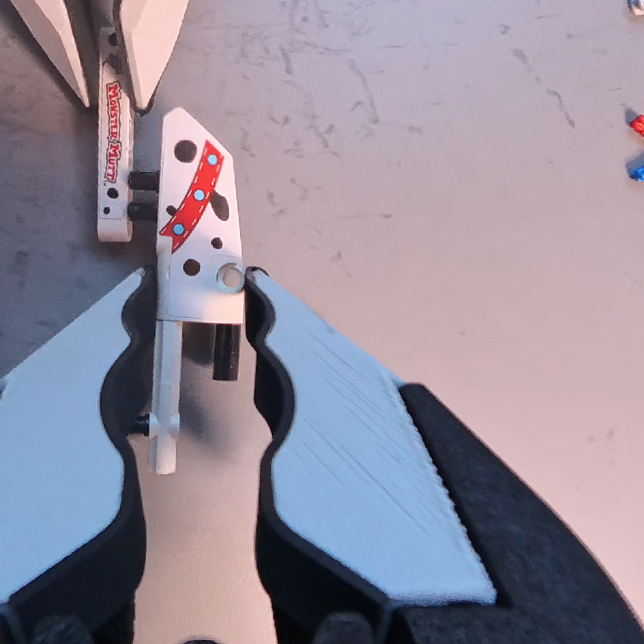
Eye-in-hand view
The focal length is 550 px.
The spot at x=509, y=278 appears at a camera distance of 7.8 inches.
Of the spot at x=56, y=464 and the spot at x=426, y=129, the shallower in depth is the spot at x=56, y=464.
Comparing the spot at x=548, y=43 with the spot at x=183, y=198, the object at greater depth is the spot at x=548, y=43.
